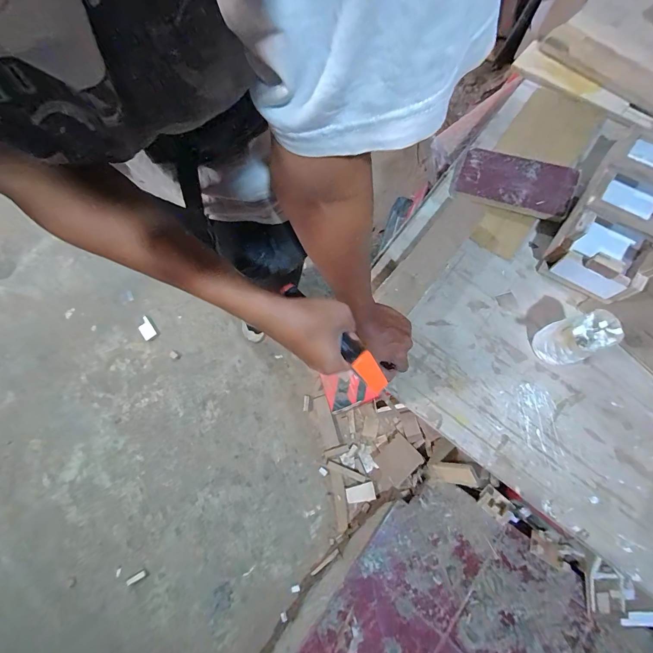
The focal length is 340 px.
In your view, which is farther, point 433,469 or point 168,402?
point 168,402

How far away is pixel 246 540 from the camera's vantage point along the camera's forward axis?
1110mm

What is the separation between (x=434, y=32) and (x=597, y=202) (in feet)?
1.77

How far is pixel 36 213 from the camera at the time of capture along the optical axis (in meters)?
0.28

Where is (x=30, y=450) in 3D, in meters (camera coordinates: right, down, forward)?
(-1.094, 0.459, 1.247)

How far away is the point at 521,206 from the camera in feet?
1.95

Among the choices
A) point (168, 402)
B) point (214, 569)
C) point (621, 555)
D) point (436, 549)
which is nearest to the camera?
point (621, 555)

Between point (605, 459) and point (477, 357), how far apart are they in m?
0.23

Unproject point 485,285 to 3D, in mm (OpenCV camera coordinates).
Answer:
(280, -72, 593)

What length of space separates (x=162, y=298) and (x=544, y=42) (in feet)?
4.49

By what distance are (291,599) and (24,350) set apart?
1370mm

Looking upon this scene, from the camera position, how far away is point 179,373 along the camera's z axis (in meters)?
1.29

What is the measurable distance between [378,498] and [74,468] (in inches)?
42.93

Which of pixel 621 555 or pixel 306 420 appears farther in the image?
pixel 306 420

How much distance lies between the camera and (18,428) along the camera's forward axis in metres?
1.27

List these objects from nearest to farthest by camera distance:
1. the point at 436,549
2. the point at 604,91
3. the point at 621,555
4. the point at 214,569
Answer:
the point at 621,555 < the point at 604,91 < the point at 436,549 < the point at 214,569

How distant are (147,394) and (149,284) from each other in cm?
44.2

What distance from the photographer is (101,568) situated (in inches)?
43.17

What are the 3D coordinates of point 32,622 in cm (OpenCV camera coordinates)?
(-94.0, 94.4, 107.6)

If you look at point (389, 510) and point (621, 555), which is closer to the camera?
point (621, 555)

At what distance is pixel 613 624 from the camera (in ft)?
2.98

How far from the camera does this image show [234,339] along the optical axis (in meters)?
1.33

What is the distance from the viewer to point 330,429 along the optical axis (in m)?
1.20
